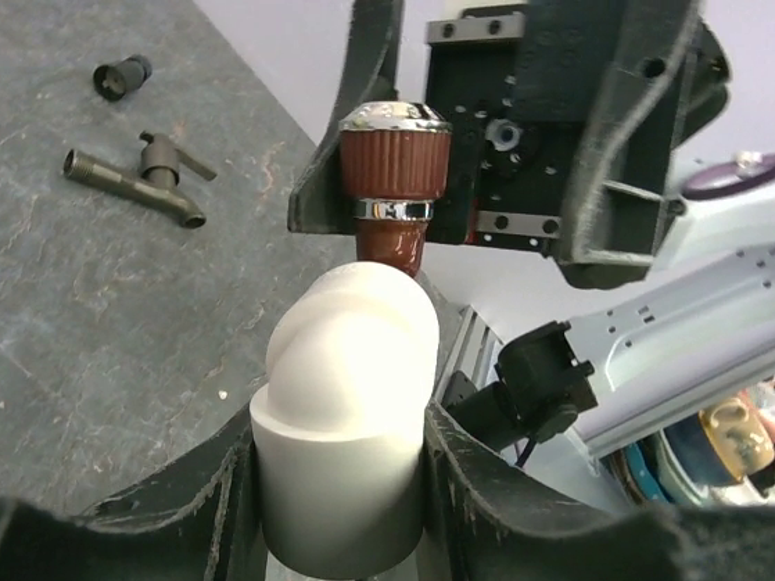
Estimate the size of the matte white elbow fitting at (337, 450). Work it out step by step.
Physical span ≈ 6.9 cm
Edge pixels: (326, 579), (353, 264)
Apparent span = sqrt((353 - 326)^2 + (579 - 264)^2) = 316 px
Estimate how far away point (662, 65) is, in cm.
17.3
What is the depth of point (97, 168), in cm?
37.9
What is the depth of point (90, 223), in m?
0.37
